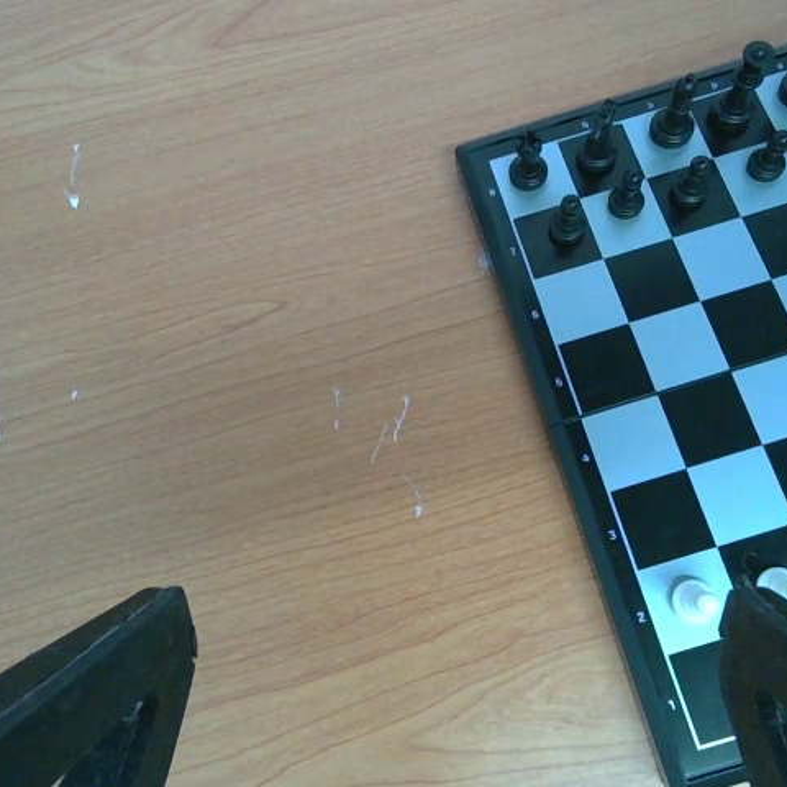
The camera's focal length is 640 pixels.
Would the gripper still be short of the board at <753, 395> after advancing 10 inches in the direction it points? No.
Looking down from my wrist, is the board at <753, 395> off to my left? No.
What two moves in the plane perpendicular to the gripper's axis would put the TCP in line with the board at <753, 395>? Right by 4.7 inches and down by 1.4 inches.
